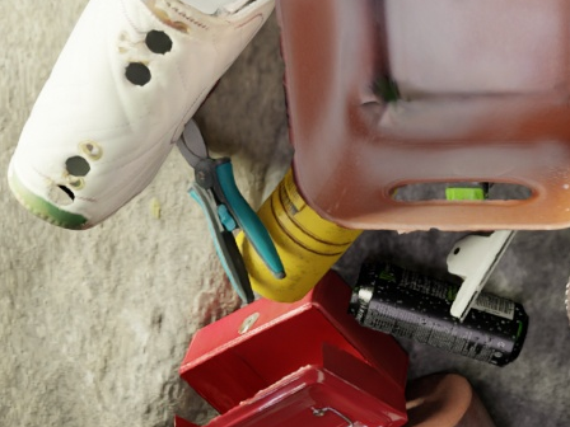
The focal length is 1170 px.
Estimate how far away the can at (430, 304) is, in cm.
91.0
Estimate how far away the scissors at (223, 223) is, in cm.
84.0
